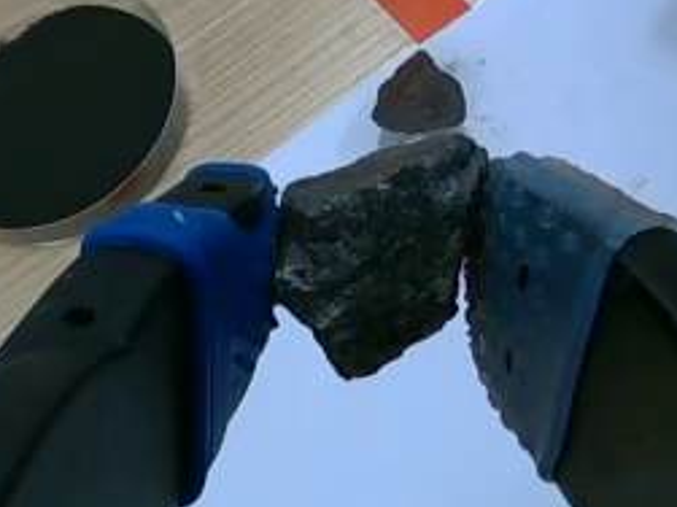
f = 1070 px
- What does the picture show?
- A gripper with blue-covered fingers holds a dark rock above a white surface, with a smaller brownish rock and a round dark-filled container nearby on a wood-look table.
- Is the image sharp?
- No, the image is somewhat soft and blurry.
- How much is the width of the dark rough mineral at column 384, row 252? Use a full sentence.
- The real-world width of the dark rough mineral at column 384, row 252 is close to 2.8 centimetres.
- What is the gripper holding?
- It is holding a dark, rough rock between its two fingers.
